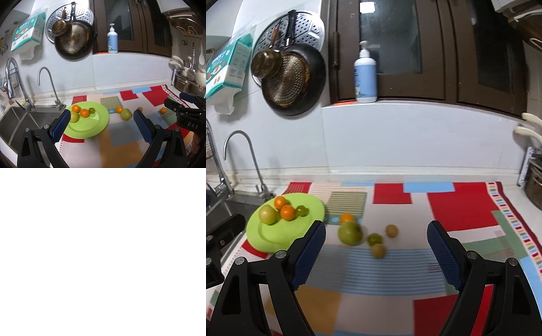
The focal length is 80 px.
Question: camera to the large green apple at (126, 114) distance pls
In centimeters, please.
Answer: 28.7

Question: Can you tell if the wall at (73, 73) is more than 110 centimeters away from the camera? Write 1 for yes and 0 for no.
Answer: 0

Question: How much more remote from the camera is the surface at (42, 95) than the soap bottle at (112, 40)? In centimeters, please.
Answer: 7.3

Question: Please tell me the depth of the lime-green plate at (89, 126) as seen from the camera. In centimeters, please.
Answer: 28.3

